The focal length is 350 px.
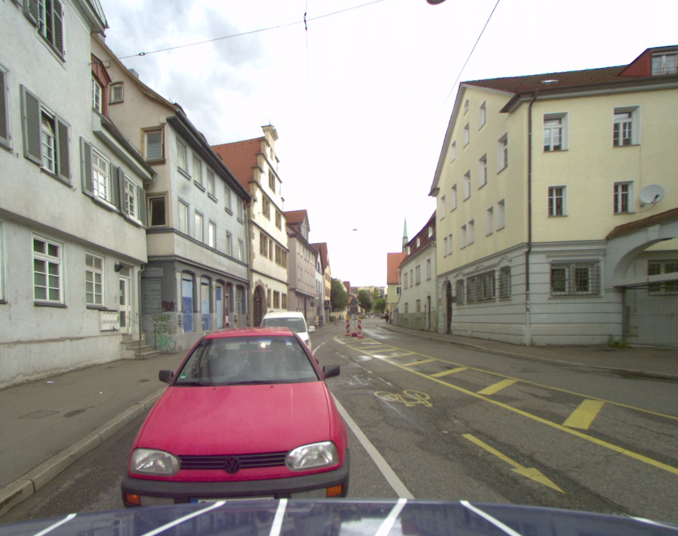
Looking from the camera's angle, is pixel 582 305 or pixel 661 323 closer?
pixel 661 323

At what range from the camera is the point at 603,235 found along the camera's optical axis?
1545cm

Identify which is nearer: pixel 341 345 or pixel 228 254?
pixel 341 345

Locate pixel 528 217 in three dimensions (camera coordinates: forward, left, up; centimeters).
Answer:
(1847, -847, 212)

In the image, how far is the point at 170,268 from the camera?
13.4m

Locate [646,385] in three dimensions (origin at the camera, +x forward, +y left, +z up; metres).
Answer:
(8.12, -6.24, -2.51)

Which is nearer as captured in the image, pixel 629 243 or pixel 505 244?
pixel 629 243

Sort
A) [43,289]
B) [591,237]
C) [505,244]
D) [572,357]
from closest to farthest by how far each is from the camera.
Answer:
[43,289] < [572,357] < [591,237] < [505,244]

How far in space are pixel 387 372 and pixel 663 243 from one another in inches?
408

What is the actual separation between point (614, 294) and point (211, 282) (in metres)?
19.1

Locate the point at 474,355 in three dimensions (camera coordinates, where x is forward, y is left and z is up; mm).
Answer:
(12689, -4506, -3065)

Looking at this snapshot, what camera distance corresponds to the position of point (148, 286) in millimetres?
13418

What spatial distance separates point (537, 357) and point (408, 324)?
1588 cm

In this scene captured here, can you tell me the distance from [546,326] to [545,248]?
3.63m

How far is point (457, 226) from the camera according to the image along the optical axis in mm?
19475

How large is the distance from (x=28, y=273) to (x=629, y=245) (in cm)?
1861

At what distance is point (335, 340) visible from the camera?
17.8 meters

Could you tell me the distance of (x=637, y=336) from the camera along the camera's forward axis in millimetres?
13320

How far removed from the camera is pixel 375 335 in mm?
21063

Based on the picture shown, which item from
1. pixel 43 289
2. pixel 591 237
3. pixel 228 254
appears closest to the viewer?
pixel 43 289

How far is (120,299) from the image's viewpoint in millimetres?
11621

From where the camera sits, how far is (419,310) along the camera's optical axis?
25.0 m

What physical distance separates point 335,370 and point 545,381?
15.2ft
